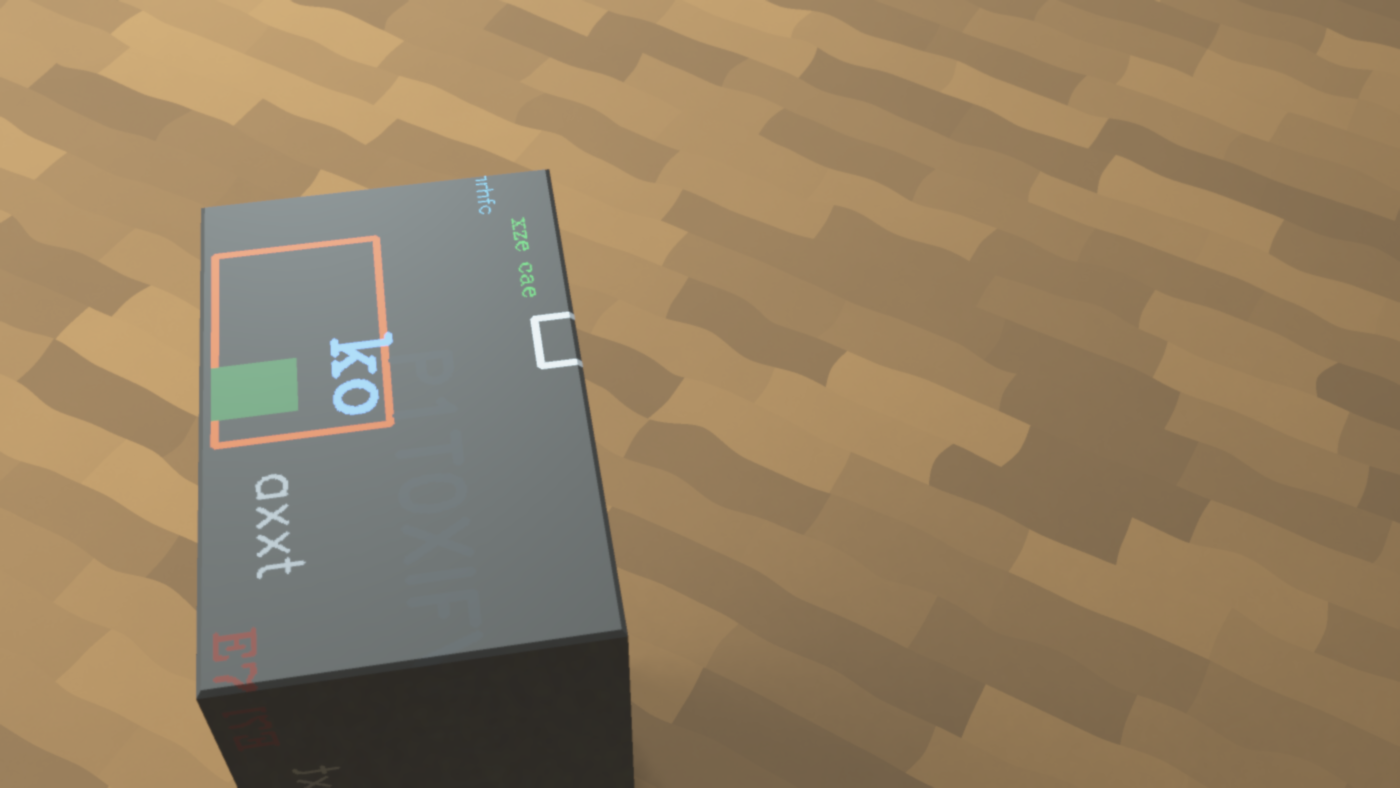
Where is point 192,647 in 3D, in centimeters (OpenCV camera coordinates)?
(-12.5, 6.2, 41.5)

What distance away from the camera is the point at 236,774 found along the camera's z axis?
23.9cm

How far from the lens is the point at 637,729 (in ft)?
1.32

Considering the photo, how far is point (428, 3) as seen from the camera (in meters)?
0.57

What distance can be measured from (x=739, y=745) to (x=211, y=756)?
0.409ft

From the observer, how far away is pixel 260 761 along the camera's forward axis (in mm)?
237

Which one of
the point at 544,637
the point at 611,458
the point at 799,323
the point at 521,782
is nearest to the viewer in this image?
the point at 544,637

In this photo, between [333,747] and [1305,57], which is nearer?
[333,747]

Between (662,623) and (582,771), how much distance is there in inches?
6.49

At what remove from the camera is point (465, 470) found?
24.3 cm

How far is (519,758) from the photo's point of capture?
0.25m

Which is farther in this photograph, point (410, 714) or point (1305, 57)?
point (1305, 57)

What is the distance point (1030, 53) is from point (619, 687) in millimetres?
373

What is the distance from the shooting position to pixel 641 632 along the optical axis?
0.42 metres

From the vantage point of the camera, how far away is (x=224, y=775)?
0.40 m

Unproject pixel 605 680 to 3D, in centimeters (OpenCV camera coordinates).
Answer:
(-1.3, 4.0, 23.6)

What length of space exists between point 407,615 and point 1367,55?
0.44 m
